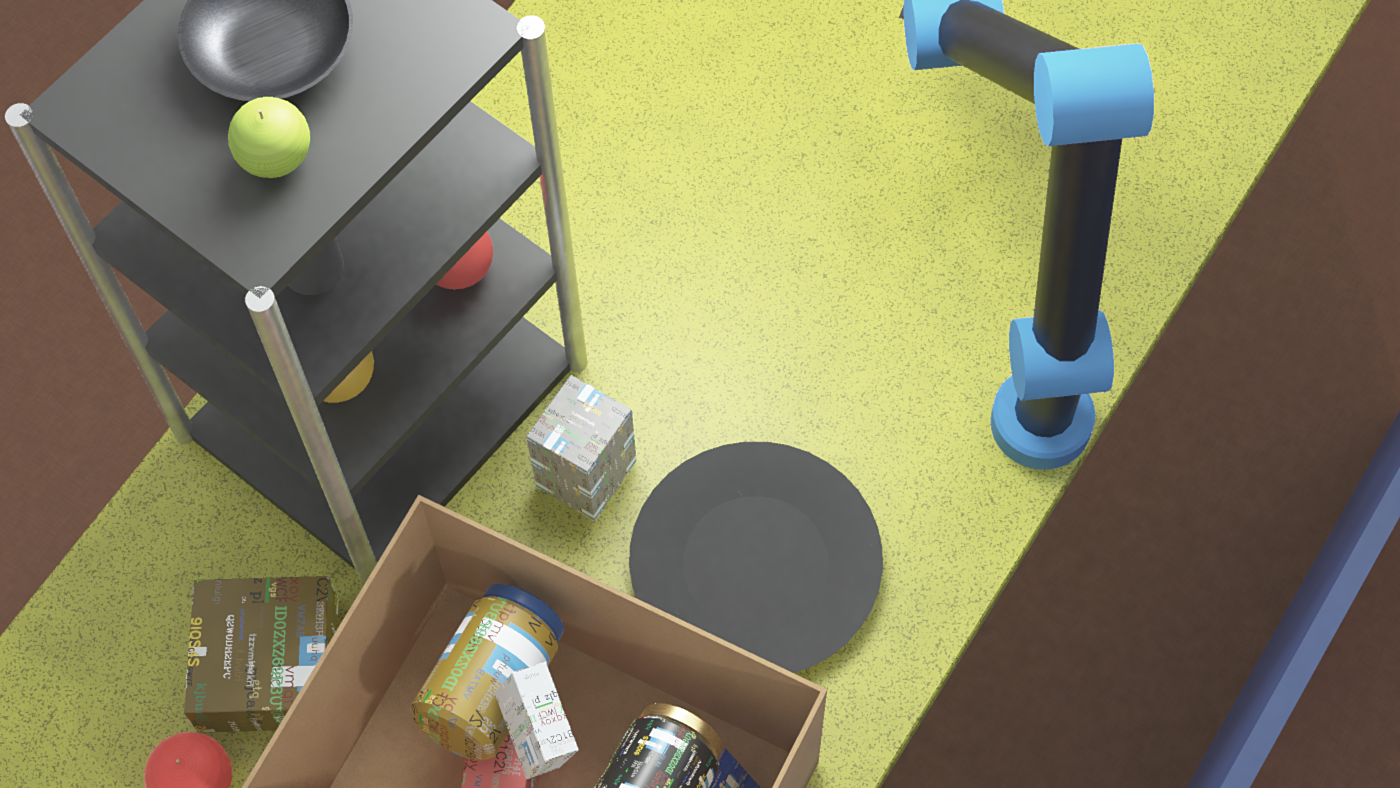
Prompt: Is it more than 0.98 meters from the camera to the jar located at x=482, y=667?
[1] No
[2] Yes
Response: 2

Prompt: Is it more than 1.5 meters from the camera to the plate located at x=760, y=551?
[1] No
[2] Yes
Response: 2

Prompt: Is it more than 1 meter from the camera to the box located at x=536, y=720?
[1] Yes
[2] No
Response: 1

